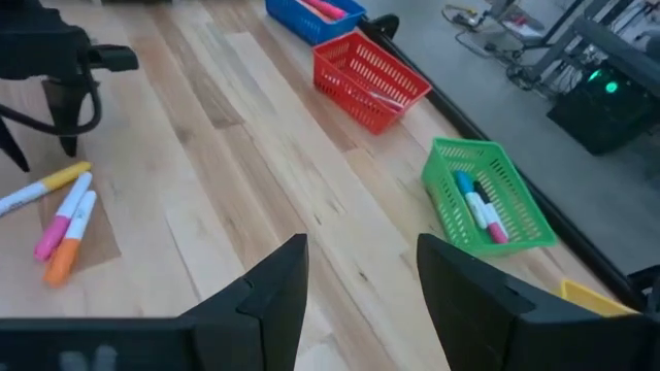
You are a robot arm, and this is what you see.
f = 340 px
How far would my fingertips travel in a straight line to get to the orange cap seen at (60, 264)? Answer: 27.5 centimeters
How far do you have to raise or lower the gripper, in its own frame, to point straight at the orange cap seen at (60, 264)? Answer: down: 9.4 centimeters
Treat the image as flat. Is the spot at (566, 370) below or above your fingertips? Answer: below
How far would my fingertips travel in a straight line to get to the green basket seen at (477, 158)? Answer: 40.5 centimeters
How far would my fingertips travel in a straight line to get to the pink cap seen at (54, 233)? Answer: 28.8 centimeters
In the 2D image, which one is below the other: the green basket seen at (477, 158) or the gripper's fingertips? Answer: the gripper's fingertips
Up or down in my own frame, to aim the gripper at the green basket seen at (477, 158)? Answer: down
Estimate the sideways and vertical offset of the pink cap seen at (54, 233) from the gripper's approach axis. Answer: left: 23.8 centimeters / down: 7.5 centimeters
